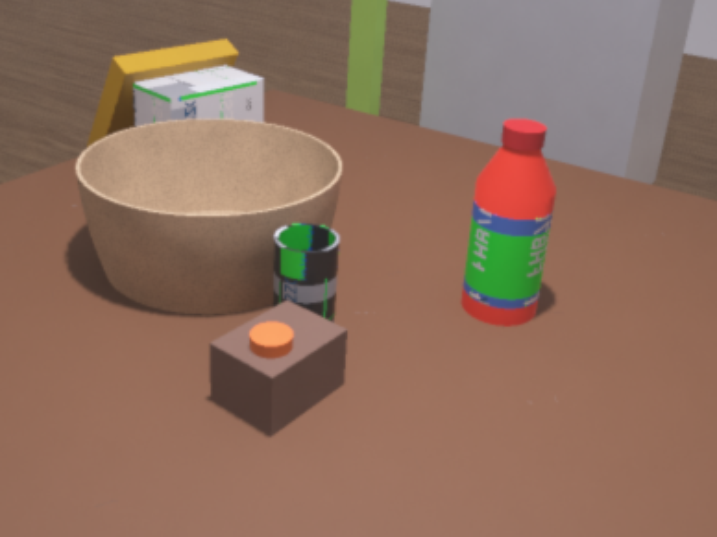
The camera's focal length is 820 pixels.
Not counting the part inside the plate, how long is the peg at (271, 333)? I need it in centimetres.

0.9

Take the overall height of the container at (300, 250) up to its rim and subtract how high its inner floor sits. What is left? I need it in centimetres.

7.2

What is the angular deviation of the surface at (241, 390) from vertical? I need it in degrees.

0

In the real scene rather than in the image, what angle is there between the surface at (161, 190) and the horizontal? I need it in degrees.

77

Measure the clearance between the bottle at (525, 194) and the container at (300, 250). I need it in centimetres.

10.3

